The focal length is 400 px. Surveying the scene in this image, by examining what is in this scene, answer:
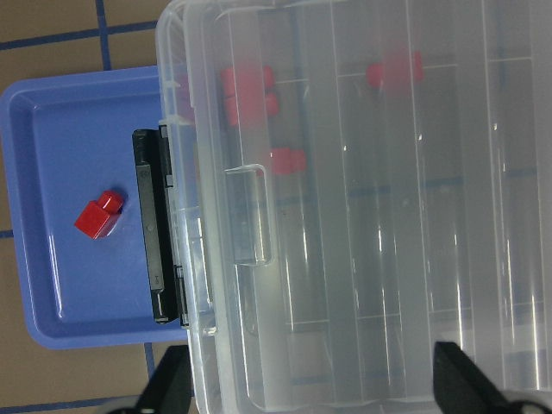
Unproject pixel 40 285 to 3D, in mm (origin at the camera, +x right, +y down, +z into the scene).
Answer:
(-297, 97, 499)

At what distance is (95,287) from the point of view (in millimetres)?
512

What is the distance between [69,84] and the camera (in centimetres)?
47.5

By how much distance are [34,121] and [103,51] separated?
0.122m

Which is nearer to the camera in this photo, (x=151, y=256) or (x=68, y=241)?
(x=151, y=256)

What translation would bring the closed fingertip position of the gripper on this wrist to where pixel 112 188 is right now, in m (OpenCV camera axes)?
(-0.221, -0.083, 0.343)

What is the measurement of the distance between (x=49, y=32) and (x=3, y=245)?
27.5cm

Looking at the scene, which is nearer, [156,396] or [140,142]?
[156,396]

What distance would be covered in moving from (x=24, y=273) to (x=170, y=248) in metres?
0.255

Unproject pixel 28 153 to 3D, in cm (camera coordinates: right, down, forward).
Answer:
(-30.8, -6.8, 49.3)

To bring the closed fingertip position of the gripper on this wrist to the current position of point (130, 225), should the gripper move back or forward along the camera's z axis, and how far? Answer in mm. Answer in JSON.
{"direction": "forward", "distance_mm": 345}

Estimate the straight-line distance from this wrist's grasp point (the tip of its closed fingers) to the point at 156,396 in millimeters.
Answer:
67

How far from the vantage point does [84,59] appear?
494 mm

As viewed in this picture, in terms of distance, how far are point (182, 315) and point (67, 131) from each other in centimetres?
30.4

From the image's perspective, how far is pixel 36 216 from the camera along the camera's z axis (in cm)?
49.8

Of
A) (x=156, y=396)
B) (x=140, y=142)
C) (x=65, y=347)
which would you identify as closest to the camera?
(x=156, y=396)

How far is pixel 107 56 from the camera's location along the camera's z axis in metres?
0.494

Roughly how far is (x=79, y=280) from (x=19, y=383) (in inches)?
6.45

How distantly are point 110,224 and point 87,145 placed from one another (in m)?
0.104

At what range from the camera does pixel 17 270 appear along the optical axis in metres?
0.513

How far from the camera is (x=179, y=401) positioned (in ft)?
0.436

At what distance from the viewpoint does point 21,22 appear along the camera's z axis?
1.623 ft

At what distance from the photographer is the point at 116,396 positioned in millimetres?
522

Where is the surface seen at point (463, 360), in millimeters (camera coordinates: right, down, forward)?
(59, 48, 126)

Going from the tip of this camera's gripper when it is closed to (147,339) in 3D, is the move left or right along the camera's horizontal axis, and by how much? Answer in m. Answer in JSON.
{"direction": "left", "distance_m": 0.173}

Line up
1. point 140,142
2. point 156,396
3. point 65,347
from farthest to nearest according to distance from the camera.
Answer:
point 65,347
point 140,142
point 156,396

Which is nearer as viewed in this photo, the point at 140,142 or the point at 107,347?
the point at 140,142
